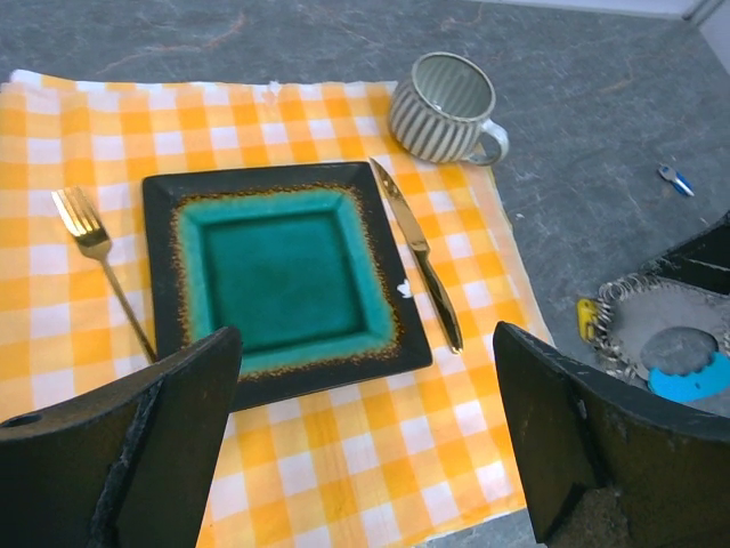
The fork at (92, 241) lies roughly 12.4in from the fingertips.
